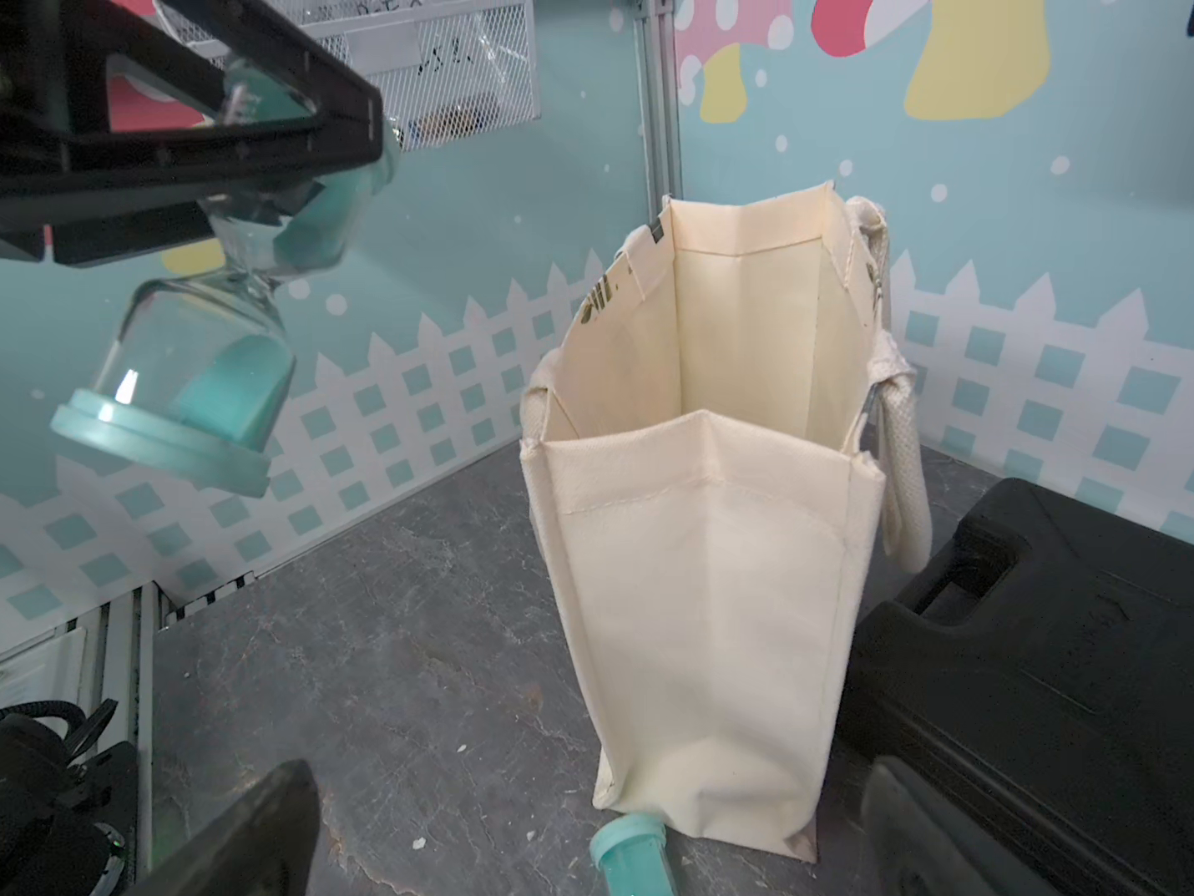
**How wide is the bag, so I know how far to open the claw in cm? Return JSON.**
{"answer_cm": 16.5}

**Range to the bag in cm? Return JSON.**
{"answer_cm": 21.4}

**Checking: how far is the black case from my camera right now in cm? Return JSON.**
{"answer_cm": 29.9}

